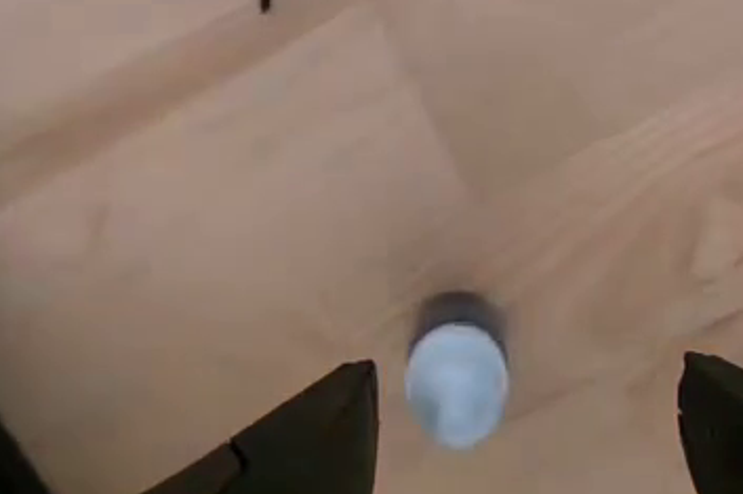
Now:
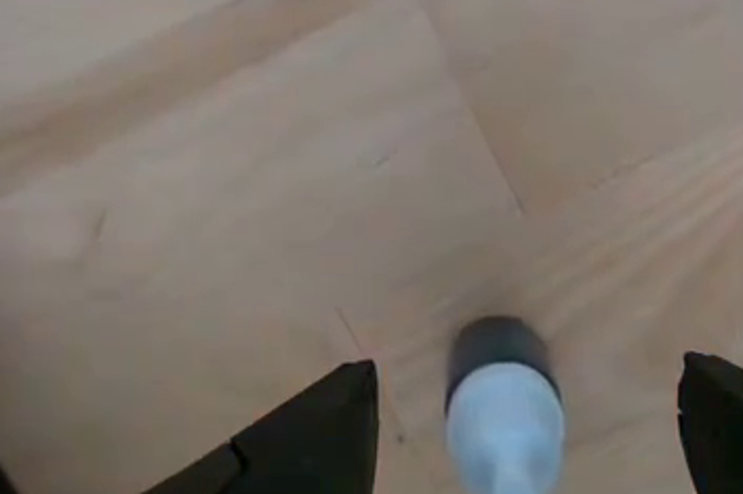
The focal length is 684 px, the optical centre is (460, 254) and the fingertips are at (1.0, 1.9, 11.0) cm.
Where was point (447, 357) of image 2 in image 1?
[411, 329]
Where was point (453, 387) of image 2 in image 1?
[412, 349]
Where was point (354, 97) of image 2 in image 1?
[322, 103]
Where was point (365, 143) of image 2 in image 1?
[332, 144]
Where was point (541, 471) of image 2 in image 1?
[484, 413]
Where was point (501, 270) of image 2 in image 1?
[457, 250]
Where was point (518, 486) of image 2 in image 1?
[462, 425]
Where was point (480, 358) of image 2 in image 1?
[438, 325]
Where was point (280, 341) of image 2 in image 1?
[267, 324]
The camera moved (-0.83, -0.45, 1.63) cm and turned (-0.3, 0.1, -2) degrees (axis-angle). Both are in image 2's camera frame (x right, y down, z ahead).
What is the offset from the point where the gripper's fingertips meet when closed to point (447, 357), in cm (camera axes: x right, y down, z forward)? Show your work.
Same point in image 1: (411, 329)
Lens distortion: small
Without the rotation = (411, 329) rotated by (0.3, -0.1, 2) degrees = (407, 324)
Parallax in x = 407 - 447 = -40 px
Pixels from centre = 407 - 460 = -53 px
Depth = (focal length · move right - pixels from centre · move ahead) / parallax = (684 · (-0.83) - (-53) · 1.63) / (-40) = (-567.72 - (-86.39)) / (-40) = -481.33 / (-40) = 12.0 cm
Right of the camera = (x - centre x) · depth / focal length = (447 - 460) · 12.0 / 684 = -0.2 cm
Down from the camera = (y - centre y) · depth / focal length = (357 - 254) · 12.0 / 684 = 1.8 cm
From the fingertips = (right, down, depth) - fingertips = (-0.2, 1.8, 12.0) - (1.0, 1.9, 11.0) = (-1.2, -0.1, 1.0) cm
Is that point where the fingertips would close? maybe
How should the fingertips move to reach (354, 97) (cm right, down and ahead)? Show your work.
Same point in image 1: (322, 103)
Lens distortion: small
Without the rotation = (322, 103) rotated by (0.3, -0.1, 2) degrees = (326, 94)
Parallax in x = 326 - 354 = -28 px
Pixels from centre = 326 - 460 = -134 px
Depth = (focal length · move right - pixels from centre · move ahead) / parallax = (684 · (-0.83) - (-134) · 1.63) / (-28) = (-567.72 - (-218.42)) / (-28) = -349.3 / (-28) = 12.5 cm
Right of the camera = (x - centre x) · depth / focal length = (354 - 460) · 12.5 / 684 = -1.9 cm
Down from the camera = (y - centre y) · depth / focal length = (97 - 254) · 12.5 / 684 = -2.9 cm
From the fingertips = (right, down, depth) - fingertips = (-1.9, -2.9, 12.5) - (1.0, 1.9, 11.0) = (-2.9, -4.8, 1.5) cm
Is that point where the fingertips would close? no
